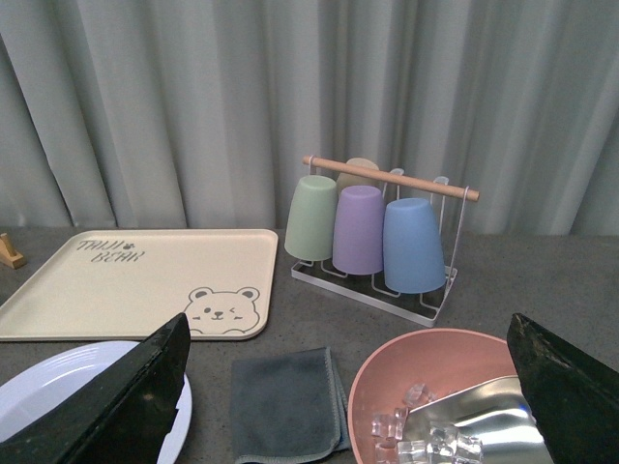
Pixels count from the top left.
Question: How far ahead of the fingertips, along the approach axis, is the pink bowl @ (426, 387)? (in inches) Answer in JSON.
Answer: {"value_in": 7.1}

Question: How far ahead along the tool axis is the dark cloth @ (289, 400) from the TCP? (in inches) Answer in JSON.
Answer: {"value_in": 7.5}

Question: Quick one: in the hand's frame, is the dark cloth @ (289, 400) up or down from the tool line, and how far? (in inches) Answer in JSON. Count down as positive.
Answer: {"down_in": 11.3}

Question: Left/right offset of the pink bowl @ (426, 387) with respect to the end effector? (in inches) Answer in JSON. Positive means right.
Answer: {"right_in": 4.2}

